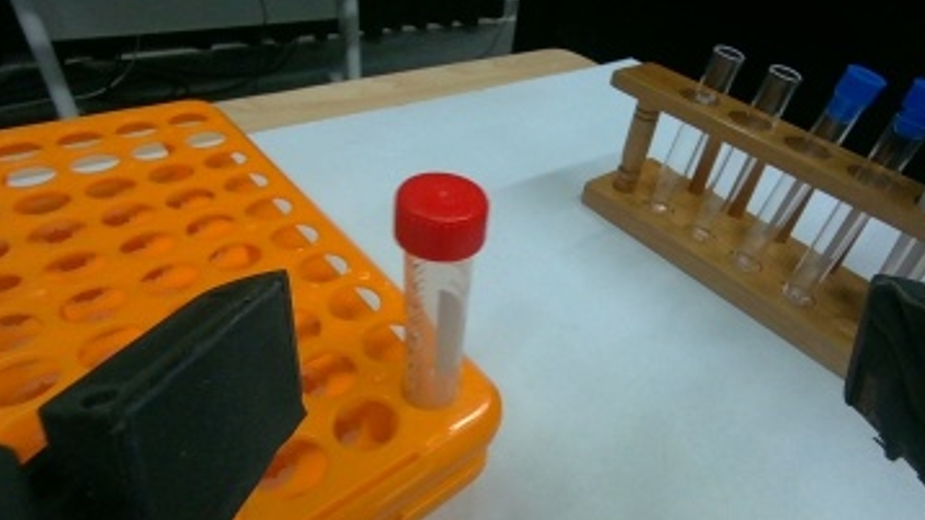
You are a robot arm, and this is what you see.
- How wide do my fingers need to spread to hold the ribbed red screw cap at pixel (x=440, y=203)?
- 0.020 m
